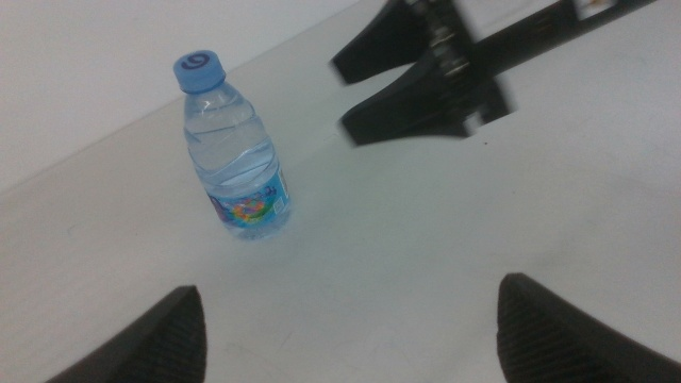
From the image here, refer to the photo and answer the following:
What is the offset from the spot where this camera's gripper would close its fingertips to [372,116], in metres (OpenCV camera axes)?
(0.016, -0.075, 0.165)

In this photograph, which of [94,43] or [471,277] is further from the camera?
[94,43]

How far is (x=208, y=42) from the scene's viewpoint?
60.7 cm

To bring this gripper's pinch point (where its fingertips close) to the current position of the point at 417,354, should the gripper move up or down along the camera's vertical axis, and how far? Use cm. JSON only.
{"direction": "down", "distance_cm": 8.0}

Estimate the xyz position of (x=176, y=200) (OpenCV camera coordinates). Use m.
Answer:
(-0.166, 0.010, 0.491)

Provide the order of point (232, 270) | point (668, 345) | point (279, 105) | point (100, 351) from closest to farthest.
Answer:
1. point (100, 351)
2. point (668, 345)
3. point (232, 270)
4. point (279, 105)

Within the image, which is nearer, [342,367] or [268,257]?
[342,367]

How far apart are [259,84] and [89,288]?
1.065ft

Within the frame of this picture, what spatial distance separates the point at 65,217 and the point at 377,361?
14.41 inches

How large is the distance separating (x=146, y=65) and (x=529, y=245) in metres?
0.465

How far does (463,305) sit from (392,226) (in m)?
0.095

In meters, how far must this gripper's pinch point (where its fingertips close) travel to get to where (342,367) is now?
0.228

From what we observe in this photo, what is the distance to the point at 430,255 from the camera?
0.383 metres

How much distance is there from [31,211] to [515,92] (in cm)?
53.4

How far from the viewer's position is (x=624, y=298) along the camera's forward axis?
1.087 ft

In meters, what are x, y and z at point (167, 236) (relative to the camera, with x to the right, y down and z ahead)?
(-0.162, 0.043, 0.455)

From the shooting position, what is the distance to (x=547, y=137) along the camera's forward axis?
0.458 m

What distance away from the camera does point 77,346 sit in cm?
38.2

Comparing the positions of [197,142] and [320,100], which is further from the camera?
[320,100]

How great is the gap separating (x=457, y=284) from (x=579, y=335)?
281mm

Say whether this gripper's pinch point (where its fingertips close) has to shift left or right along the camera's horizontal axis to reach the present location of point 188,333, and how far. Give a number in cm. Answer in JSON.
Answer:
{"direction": "left", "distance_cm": 3.7}

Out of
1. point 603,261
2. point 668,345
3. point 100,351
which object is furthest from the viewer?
point 603,261

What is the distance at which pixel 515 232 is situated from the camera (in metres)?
0.386

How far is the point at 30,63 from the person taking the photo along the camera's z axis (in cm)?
49.4

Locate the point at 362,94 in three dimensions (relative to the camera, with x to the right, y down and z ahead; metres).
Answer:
(0.027, -0.114, 0.569)

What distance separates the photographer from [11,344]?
0.395 m

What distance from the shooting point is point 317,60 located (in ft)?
2.124
